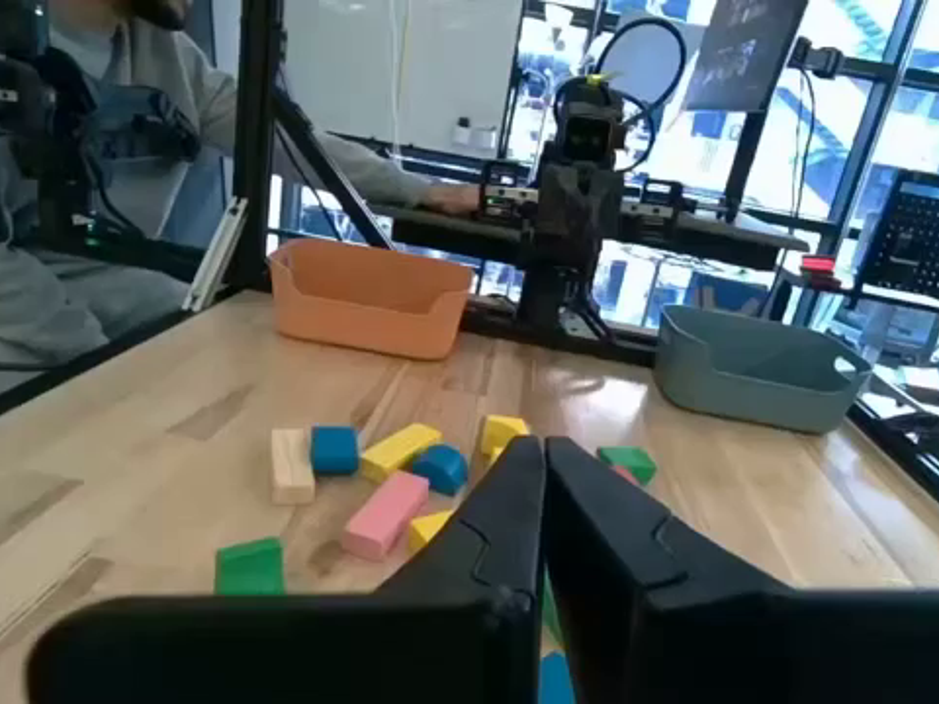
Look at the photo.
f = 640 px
the pink block @ (x=378, y=525) position wrt fingertips = left: 3 inches / down: 6 inches / forward: 8 inches
the yellow block @ (x=400, y=448) forward offset from the fingertips along the gripper's pointing direction = 12 inches
required lateral move for the yellow block @ (x=400, y=448) = left
